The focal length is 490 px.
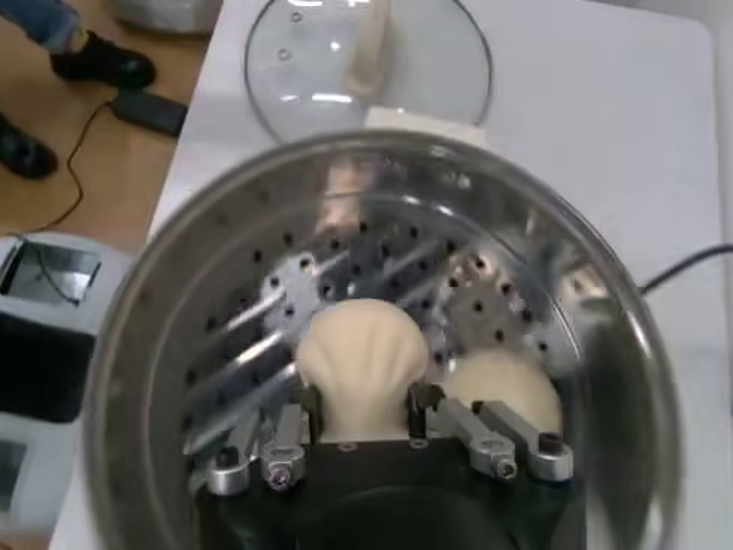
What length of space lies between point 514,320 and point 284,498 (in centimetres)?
22.4

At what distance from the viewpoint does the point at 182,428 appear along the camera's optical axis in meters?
0.294

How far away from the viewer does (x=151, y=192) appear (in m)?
1.338

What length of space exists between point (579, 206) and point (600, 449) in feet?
1.051

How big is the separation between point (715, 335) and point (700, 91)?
0.934 ft

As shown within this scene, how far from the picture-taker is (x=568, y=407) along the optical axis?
11.96 inches

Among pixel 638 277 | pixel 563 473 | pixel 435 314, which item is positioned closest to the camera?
pixel 563 473

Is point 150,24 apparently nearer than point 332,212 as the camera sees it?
No

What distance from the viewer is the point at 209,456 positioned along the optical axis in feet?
0.962

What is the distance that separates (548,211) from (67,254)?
3.423ft

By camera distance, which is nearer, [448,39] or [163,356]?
[163,356]

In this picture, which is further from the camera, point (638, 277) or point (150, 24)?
point (150, 24)

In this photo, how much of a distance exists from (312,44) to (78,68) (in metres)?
1.182

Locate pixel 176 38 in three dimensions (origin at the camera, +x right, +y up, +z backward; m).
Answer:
(-0.585, 0.727, -1.489)

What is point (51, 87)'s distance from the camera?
1427 millimetres

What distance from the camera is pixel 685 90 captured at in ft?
1.926

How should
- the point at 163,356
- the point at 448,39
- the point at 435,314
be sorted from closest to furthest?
1. the point at 163,356
2. the point at 435,314
3. the point at 448,39

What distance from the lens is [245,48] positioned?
569 millimetres

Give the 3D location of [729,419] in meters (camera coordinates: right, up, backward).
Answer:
(0.349, -0.139, -0.487)

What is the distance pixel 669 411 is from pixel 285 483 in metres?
0.211

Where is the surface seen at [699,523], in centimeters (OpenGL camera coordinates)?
(30.3, -22.7, -45.7)

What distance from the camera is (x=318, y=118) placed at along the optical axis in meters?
0.543

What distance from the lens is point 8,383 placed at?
0.788m
